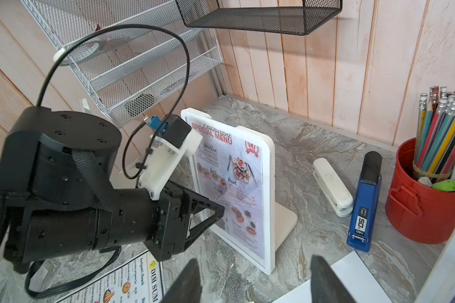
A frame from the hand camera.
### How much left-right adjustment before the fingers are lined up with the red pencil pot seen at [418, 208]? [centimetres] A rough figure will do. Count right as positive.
+21

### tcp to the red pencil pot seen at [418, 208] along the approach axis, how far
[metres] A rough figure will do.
0.17

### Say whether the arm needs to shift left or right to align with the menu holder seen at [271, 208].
right

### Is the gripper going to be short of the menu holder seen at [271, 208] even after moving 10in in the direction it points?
no

